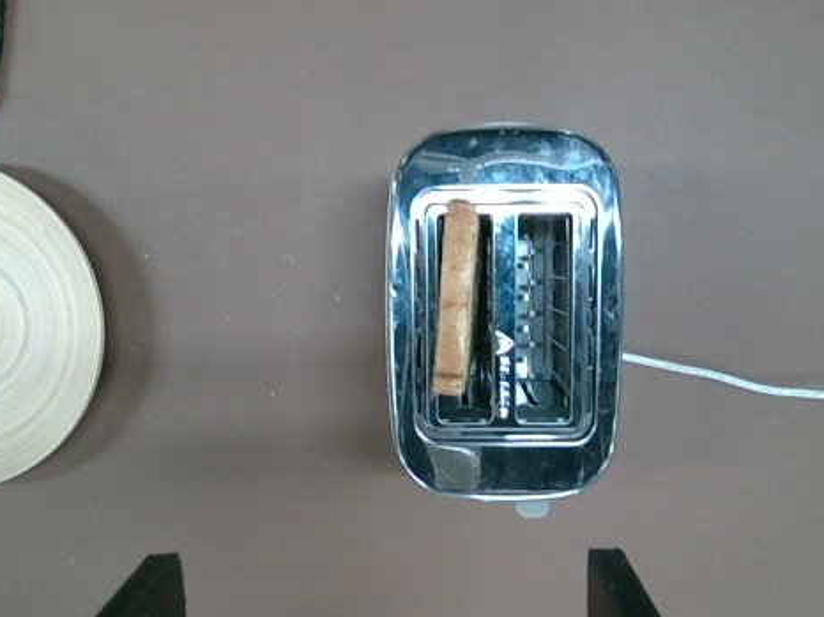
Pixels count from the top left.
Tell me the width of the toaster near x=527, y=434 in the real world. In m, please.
Approx. 0.153m
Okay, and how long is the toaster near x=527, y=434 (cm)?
Approx. 24.7cm
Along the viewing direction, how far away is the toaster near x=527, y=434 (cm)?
Approx. 45.4cm
